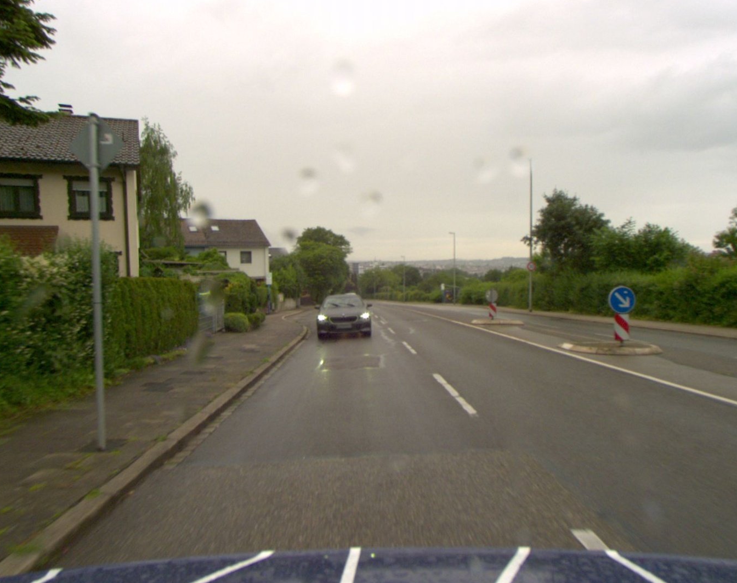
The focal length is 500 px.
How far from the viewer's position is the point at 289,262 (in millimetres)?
54468

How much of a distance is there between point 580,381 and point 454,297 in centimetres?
6415

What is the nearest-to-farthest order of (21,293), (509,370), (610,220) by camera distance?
(21,293) < (509,370) < (610,220)

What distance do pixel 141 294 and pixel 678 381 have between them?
33.1 feet

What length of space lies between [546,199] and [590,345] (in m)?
21.6

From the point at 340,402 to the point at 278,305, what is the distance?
37.4 metres

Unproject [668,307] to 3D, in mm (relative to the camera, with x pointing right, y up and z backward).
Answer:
(12915, -721, -21936)

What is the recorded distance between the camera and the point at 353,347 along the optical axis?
1495 centimetres

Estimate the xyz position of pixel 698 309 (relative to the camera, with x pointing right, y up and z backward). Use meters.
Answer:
(12.89, -0.72, -19.91)

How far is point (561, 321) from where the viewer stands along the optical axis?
2599 centimetres

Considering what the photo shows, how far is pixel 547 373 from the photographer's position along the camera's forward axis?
953 centimetres

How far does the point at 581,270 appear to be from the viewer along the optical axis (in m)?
32.0

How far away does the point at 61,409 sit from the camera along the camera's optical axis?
663cm

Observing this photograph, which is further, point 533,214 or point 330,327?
point 533,214

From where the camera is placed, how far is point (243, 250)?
49.8 m

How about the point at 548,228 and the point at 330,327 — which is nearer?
the point at 330,327

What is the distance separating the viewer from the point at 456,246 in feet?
236

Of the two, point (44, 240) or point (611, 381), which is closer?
point (611, 381)

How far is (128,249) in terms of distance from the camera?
18.4 m

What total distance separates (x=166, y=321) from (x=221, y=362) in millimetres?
1527

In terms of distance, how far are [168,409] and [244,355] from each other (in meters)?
5.74

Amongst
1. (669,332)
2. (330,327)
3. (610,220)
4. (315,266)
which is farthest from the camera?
(315,266)

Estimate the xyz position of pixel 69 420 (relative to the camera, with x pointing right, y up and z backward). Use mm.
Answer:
(-3779, -1626, -6174)
